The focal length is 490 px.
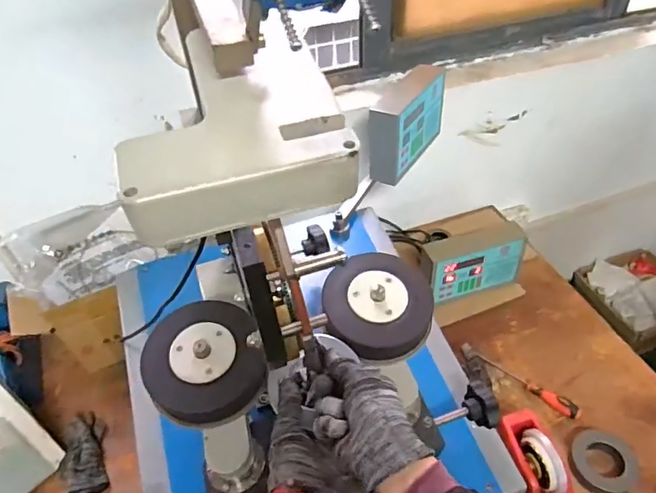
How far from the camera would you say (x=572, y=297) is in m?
1.103

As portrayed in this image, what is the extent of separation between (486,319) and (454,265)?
0.489ft

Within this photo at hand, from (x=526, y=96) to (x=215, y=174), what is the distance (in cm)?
112.6

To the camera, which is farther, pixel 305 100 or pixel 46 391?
pixel 46 391

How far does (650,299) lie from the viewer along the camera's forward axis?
1609 millimetres

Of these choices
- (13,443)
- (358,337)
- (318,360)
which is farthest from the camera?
(13,443)

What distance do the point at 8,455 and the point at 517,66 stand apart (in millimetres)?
1294

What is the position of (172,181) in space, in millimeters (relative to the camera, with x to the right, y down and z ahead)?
(-69, -29, 219)

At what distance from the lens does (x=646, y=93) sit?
126.8 cm

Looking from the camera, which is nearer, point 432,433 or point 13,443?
point 432,433

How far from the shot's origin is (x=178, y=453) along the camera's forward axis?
2.177 ft

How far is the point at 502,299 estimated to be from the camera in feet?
3.582

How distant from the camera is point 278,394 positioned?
1.711 feet

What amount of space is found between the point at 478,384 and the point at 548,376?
0.387 meters

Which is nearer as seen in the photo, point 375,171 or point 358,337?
point 358,337

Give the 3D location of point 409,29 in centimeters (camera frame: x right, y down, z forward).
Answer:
(17.4, -46.1, 104.4)

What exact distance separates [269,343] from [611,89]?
1.186m

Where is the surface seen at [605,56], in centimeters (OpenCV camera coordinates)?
(65.6, -44.9, 115.3)

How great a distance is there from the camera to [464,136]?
3.742 ft

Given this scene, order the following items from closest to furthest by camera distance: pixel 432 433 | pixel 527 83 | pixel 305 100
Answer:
pixel 305 100, pixel 432 433, pixel 527 83

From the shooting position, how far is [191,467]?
0.652m

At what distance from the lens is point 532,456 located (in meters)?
0.774

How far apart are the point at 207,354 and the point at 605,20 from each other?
1229mm
